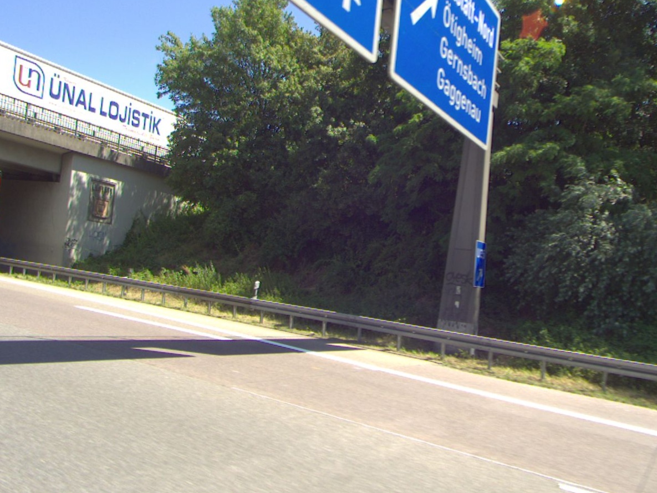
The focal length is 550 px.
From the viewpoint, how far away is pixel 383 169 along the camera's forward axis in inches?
754

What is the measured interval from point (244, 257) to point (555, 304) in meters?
14.5

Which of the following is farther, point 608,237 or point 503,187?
point 503,187

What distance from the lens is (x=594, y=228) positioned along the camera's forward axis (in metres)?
14.9

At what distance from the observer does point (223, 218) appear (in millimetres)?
26575

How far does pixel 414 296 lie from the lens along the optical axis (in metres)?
19.5

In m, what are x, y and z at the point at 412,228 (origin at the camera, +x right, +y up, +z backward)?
(3.19, 0.65, -20.63)

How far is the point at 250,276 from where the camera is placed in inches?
945

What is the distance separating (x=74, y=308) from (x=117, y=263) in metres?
13.1

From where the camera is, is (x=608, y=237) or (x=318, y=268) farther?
(x=318, y=268)

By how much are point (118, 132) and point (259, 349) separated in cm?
2665

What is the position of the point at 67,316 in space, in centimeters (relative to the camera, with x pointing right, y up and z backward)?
(-620, -165, -1359)

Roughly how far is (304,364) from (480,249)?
7.16 m

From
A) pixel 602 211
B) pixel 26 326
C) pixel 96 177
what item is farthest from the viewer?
pixel 96 177

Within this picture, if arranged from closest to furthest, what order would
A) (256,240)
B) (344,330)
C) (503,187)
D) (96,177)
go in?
(344,330) → (503,187) → (256,240) → (96,177)

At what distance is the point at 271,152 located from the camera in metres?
27.1

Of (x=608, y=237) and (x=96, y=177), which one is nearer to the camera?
(x=608, y=237)

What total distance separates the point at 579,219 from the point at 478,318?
13.4ft

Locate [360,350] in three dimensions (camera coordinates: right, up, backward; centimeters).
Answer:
(83, -260, -1398)

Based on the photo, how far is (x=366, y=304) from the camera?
19.1 metres

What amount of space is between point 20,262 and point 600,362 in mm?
26198

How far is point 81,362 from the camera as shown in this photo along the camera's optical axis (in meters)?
7.94

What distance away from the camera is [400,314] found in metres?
17.9
